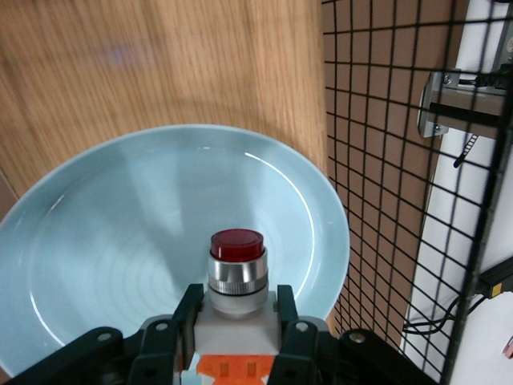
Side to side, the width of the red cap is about 2 centimetres.
